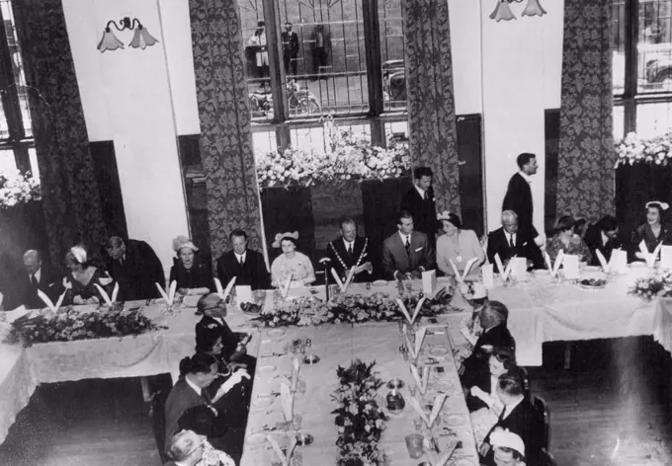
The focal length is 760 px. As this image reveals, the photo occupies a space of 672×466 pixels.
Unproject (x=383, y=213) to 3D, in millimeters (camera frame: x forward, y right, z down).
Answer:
(8992, 568, -228)

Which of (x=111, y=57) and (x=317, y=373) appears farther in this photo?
(x=111, y=57)

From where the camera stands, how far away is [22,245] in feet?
30.1

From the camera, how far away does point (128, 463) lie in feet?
19.1

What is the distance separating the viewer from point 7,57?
9039mm

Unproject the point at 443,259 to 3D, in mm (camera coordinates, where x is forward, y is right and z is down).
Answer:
(7559, 1068, 261)

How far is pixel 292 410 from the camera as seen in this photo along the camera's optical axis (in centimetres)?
467

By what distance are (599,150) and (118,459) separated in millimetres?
6301

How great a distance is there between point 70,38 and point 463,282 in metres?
5.41

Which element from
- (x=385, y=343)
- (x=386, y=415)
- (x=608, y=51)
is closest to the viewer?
(x=386, y=415)

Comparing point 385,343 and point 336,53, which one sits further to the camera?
point 336,53

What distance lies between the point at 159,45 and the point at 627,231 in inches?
238

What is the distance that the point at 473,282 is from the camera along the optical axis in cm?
648

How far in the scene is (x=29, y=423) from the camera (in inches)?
250

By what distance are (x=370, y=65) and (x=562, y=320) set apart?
14.4 ft

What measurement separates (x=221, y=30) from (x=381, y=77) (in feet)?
6.69

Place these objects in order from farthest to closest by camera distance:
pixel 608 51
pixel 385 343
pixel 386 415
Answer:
1. pixel 608 51
2. pixel 385 343
3. pixel 386 415

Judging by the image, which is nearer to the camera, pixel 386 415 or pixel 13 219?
pixel 386 415

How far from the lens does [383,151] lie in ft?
29.9

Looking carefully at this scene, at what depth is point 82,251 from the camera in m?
7.34

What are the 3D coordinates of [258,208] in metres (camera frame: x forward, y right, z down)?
(9.05, -0.93, -0.29)

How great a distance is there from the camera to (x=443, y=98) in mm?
8828

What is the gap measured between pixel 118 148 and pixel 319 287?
360cm
